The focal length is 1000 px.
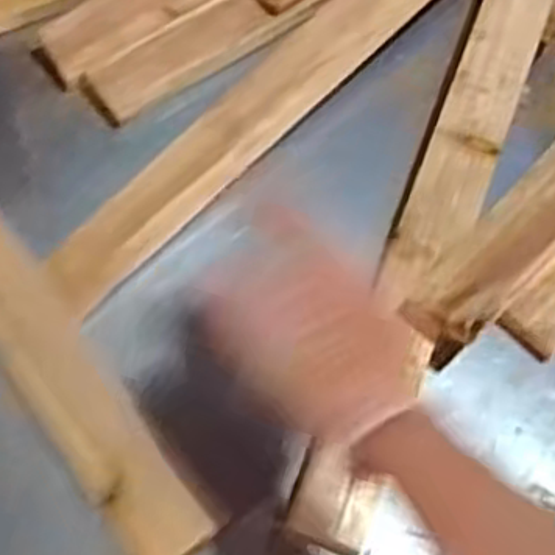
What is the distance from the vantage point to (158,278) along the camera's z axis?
0.69m

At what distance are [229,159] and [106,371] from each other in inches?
7.29

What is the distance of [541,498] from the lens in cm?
66.4

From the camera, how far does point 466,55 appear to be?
0.78 m

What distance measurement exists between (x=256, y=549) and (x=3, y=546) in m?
0.16

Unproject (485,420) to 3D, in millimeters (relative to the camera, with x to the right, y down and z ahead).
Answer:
(139, 95, 689)

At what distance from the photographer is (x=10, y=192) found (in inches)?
28.91

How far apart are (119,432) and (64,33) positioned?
0.33 meters

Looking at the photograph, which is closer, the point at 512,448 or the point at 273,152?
the point at 512,448

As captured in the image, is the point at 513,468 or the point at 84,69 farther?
the point at 84,69

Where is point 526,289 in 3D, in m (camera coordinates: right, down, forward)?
(0.173, 0.008, 0.713)

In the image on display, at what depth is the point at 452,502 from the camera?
1.444 feet

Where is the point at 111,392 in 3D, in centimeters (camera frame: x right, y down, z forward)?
(-10.9, 7.5, 65.5)

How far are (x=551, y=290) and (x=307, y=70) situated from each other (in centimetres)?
23.8

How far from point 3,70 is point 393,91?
0.32 metres

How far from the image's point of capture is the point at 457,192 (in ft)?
2.41

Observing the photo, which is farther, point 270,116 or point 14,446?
point 270,116

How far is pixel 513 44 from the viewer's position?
2.565 ft

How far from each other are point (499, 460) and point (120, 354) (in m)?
0.26

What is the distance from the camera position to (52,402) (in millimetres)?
658

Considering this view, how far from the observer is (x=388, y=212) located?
74.0cm
